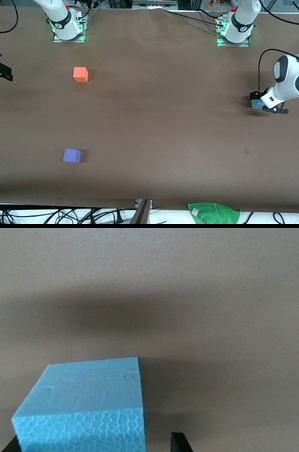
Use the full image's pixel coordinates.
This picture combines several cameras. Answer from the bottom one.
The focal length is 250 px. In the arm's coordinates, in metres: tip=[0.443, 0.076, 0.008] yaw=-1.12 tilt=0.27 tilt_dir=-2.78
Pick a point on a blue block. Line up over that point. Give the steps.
Blue block: at (84, 436)
Going straight down, the gripper lands at: (103, 426)
Offset right in the image ≈ -0.002 m
Offset up in the image ≈ 0.040 m (as if seen from straight overhead; perspective puts the point's pixel below the landing spot)
Image right, in the arm's axes = (cos(yaw), sin(yaw)) = (cos(-1.12), sin(-1.12)) = (0.436, -0.900)
Image up, in the arm's axes = (-sin(yaw), cos(yaw)) = (0.900, 0.436)
Move = offset right × image right + offset up × image up = -0.002 × (0.436, -0.900) + 0.040 × (0.900, 0.436) = (0.035, 0.019) m
Target = tip + move = (0.443, 0.076) + (0.035, 0.019) = (0.478, 0.095) m
Length of the move = √(0.035² + 0.019²) = 0.040 m
Lined up before the move (within 0.02 m)? 0.040 ≥ 0.02, so no
